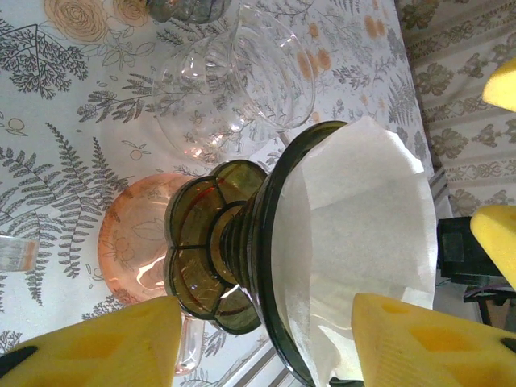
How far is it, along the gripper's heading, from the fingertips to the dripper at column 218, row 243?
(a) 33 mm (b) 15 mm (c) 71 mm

c

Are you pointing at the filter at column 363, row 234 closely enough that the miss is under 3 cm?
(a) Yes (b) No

b

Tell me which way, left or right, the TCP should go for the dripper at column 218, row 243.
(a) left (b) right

a

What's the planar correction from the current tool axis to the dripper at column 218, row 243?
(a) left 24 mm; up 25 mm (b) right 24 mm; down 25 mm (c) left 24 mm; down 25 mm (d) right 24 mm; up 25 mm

c

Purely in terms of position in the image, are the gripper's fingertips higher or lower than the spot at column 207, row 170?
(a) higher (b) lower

b

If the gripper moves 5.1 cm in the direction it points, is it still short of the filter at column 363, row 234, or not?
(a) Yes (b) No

b

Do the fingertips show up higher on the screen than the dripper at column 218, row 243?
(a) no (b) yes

a

